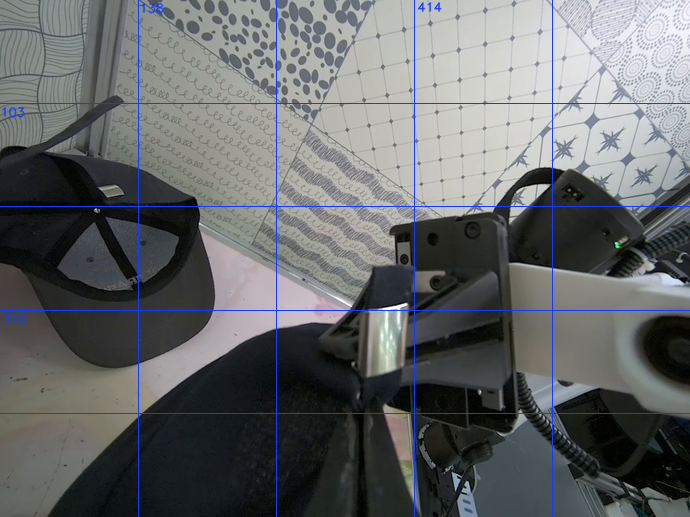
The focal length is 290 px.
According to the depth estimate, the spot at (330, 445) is 3.0 inches from the camera.
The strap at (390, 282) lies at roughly 3.5 inches from the camera.
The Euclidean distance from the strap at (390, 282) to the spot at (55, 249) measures 19.4 inches.
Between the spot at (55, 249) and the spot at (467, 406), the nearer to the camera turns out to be the spot at (467, 406).
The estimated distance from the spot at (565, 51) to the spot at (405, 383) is 22.9 inches.
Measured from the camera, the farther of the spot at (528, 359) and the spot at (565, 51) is the spot at (565, 51).
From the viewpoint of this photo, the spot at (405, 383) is 3.9 inches away.
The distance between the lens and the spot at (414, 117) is 20.0 inches.
